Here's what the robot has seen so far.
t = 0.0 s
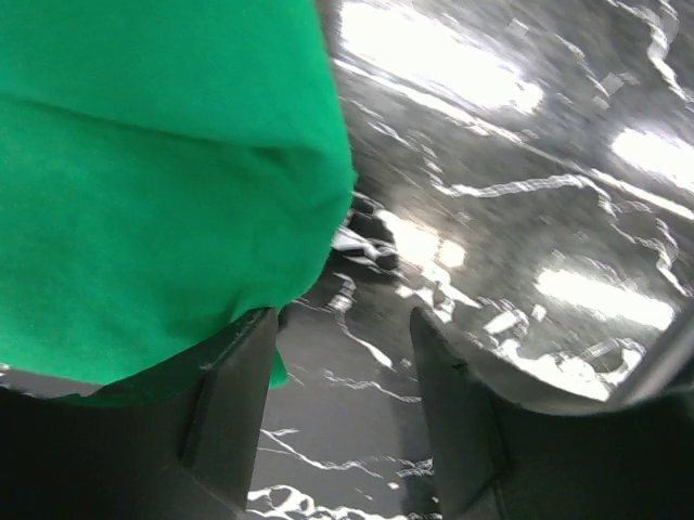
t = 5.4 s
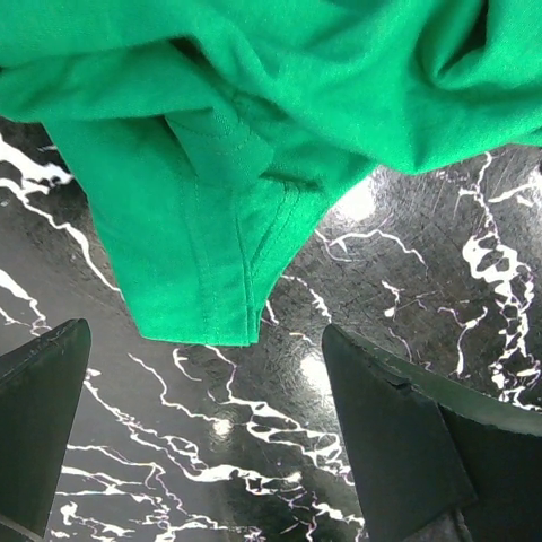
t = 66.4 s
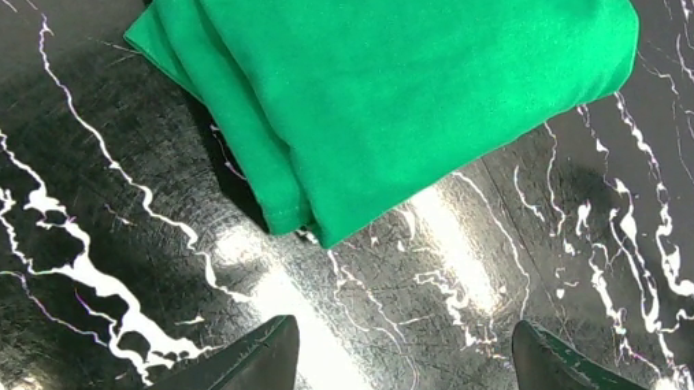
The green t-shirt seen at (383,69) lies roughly 12.9 centimeters from the fingertips.
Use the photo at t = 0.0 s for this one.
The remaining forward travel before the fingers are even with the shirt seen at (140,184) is 2.1 centimeters.
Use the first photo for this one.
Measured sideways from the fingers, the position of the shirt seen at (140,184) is 6.3 centimeters to the left.
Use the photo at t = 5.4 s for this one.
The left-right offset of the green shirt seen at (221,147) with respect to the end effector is 0.5 centimeters to the right.
